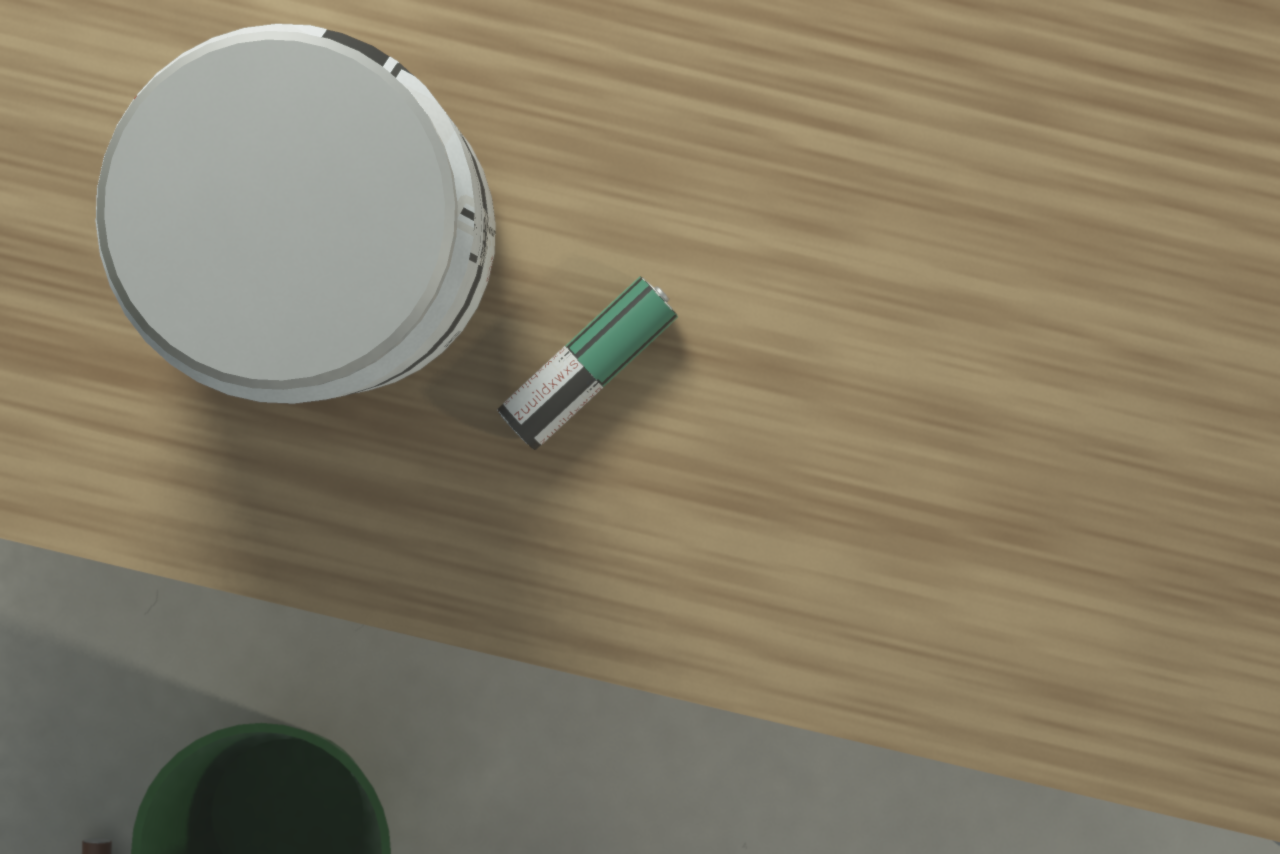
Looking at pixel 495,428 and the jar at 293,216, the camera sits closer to the jar at 293,216.
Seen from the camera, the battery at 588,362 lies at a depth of 0.76 meters.
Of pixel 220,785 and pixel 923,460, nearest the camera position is pixel 923,460.
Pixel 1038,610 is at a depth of 0.78 meters.
